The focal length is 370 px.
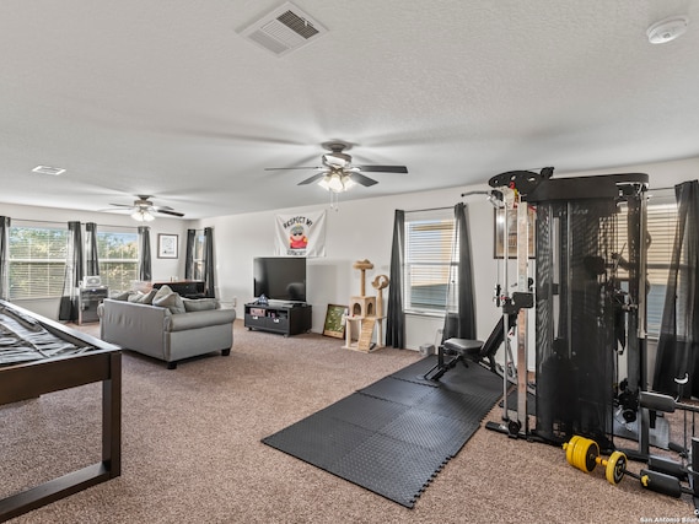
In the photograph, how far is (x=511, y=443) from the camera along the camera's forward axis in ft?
9.14

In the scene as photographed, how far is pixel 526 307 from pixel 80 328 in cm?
767

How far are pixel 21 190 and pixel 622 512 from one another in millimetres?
7623

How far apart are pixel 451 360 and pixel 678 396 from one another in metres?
2.06

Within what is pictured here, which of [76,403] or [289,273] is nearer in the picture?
[76,403]

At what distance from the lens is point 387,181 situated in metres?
4.83

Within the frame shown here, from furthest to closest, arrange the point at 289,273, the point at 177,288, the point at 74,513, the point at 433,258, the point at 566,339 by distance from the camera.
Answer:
the point at 177,288 > the point at 289,273 > the point at 433,258 > the point at 566,339 > the point at 74,513

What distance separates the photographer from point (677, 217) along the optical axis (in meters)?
3.70

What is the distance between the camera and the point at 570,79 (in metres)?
2.15

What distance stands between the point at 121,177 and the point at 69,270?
4140 mm

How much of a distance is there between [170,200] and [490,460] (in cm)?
606

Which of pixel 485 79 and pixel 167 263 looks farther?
pixel 167 263

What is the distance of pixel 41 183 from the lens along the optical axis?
5.02 metres

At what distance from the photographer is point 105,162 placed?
13.1ft

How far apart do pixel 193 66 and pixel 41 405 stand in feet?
10.9

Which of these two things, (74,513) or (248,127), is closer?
(74,513)

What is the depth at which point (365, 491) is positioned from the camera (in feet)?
7.22

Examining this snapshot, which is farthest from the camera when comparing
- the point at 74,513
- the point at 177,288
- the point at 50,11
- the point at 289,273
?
the point at 177,288

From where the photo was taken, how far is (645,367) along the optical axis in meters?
2.80

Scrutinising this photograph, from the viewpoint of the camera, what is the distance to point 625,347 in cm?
287

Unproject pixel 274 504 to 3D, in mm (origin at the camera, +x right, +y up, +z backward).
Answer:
(-413, -1345, -2076)

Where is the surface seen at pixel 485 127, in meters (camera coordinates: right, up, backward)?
(1.07, 1.06, -2.92)

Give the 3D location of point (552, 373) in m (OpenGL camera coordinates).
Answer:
(1.52, -0.84, -2.80)
